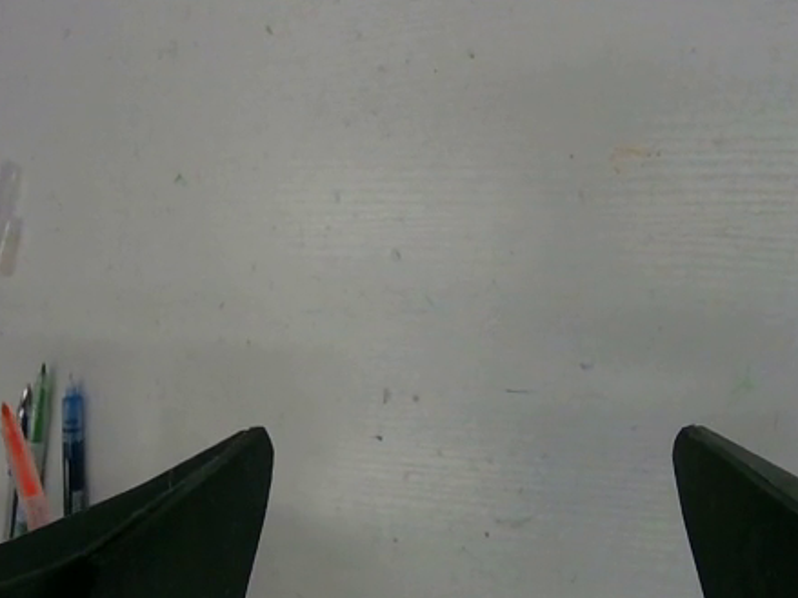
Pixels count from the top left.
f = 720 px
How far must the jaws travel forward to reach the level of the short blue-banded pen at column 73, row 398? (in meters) 0.136 meters
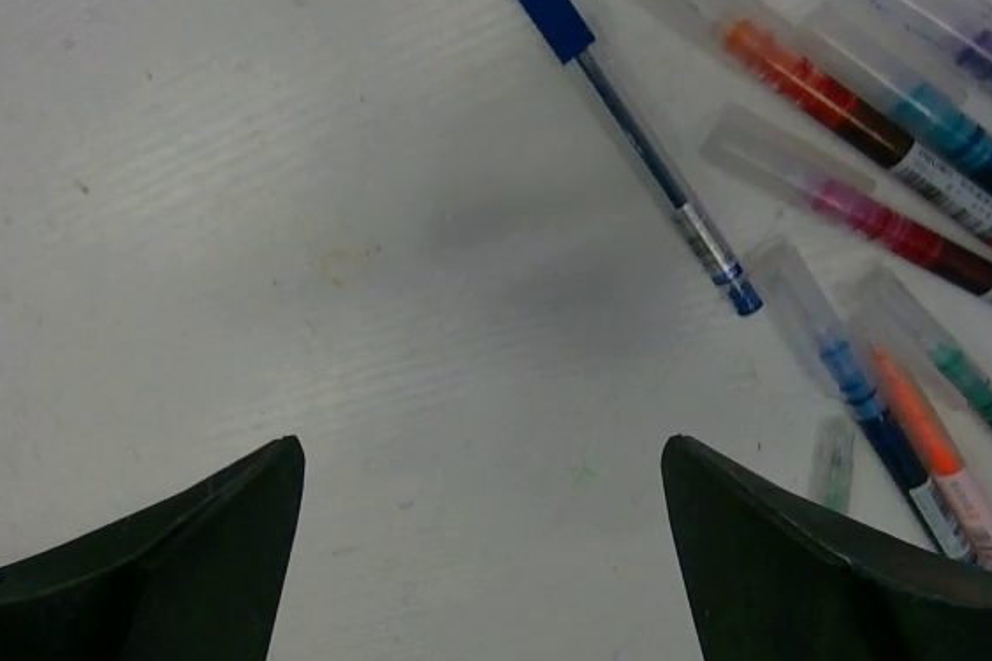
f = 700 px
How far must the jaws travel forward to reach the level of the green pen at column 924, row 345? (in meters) 0.040 meters
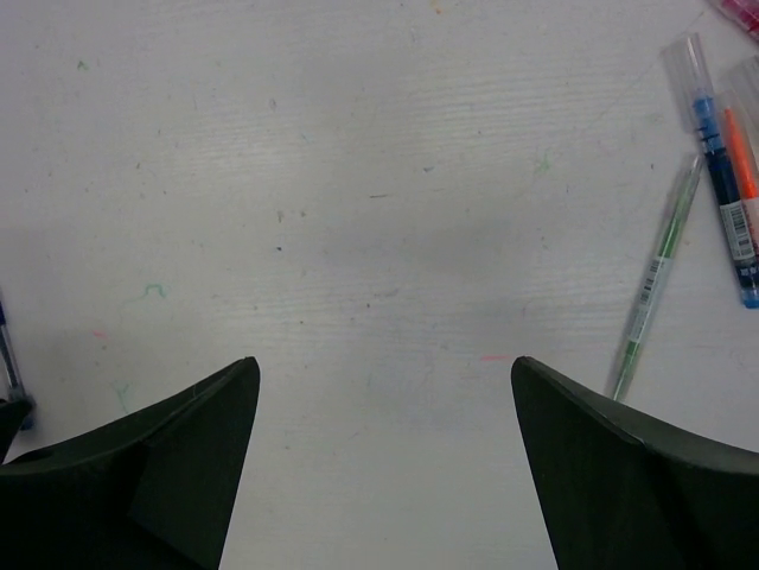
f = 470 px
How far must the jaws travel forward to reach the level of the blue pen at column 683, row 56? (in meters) 0.153 meters
